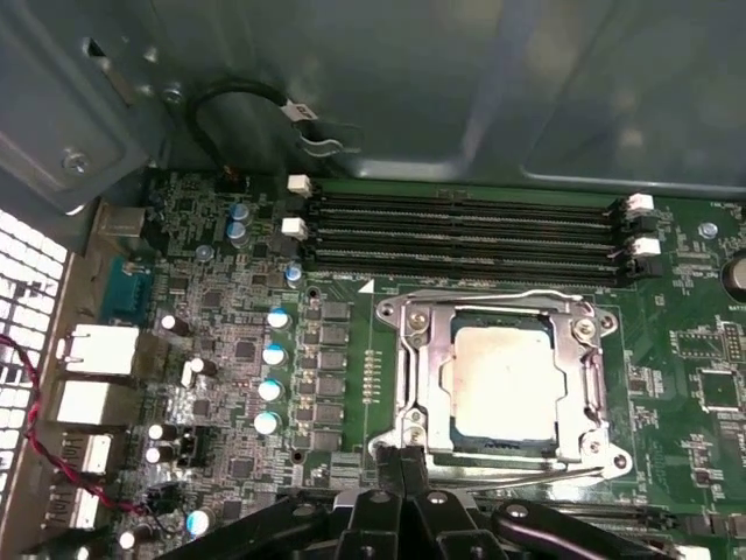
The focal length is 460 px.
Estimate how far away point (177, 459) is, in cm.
17.6
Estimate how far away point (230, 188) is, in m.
0.22
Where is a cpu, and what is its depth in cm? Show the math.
Location: (502, 377)
Edge pixels: (442, 384), (564, 384)
Apparent span = 564 - 442 = 122 px
True span ≈ 5.0 cm
Depth = focal length * true span / apparent span = 460 * 5.0 / 122 = 18.9 cm
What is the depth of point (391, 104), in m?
0.18
